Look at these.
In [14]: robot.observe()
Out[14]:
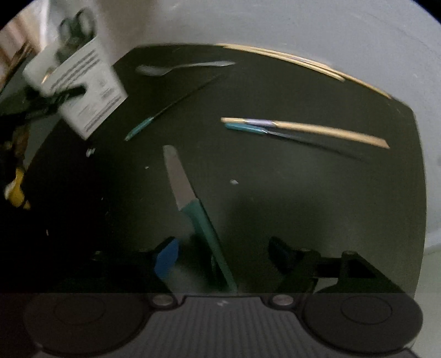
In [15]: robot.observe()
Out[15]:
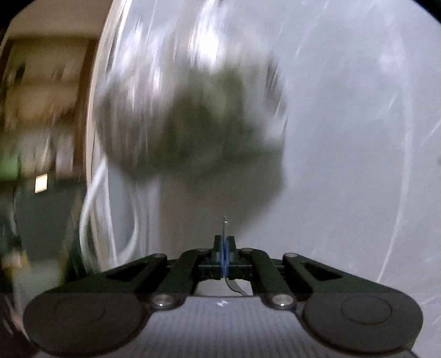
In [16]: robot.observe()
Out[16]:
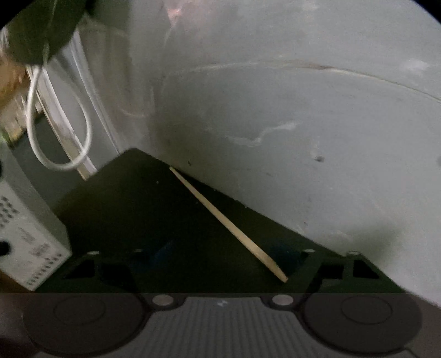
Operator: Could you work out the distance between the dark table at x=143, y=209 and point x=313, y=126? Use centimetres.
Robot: 20.0 centimetres
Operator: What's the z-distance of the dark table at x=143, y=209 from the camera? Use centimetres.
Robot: 22.6 centimetres
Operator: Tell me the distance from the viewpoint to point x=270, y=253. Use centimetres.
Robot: 15.7 centimetres
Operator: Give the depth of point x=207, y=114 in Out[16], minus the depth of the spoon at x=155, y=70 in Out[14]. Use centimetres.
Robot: -20.7 centimetres
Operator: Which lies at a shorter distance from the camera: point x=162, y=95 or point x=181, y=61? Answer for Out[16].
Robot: point x=181, y=61
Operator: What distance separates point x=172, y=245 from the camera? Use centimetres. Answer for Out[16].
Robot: 18.1 centimetres
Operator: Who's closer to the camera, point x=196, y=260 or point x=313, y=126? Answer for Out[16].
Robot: point x=313, y=126
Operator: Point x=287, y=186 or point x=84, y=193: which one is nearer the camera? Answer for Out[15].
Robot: point x=287, y=186
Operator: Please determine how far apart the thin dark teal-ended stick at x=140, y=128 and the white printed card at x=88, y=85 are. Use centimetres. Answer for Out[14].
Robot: 11.7 centimetres
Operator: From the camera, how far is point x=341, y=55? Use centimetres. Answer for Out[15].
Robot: 17.0 centimetres
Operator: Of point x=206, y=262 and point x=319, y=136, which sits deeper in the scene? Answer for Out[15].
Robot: point x=319, y=136
